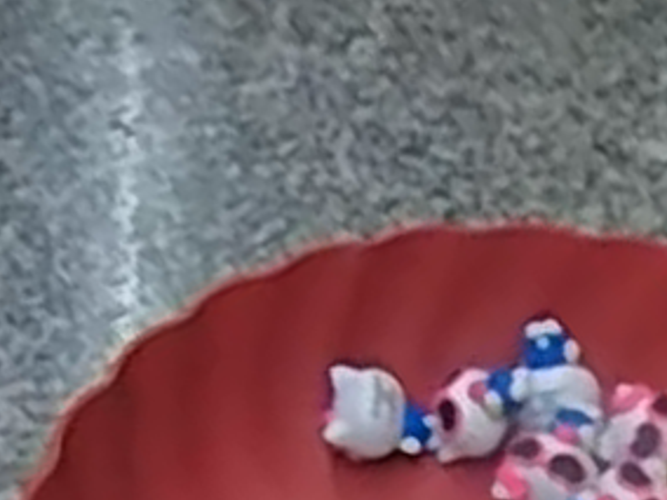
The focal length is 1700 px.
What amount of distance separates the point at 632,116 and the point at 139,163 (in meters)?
0.171

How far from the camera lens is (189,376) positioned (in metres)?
0.462

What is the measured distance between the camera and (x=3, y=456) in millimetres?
482

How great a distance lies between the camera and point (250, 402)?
471mm

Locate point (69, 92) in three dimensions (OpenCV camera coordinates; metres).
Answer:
(-0.091, -0.054, 0.591)

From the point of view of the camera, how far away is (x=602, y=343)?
0.494m

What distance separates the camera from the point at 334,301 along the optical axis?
1.597 ft

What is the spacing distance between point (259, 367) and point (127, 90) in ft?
0.515

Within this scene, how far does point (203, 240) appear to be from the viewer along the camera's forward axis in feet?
1.789

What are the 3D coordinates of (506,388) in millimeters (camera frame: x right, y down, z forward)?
(48, 39, 475)

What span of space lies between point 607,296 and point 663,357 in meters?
0.024

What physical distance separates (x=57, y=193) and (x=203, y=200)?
0.156 ft

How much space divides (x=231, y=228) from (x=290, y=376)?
0.086 m

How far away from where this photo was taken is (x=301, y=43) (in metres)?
0.616

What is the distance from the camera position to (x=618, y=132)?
0.591 meters

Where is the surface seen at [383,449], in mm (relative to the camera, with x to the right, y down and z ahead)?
(14, 57, 480)

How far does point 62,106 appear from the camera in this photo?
1.925 ft
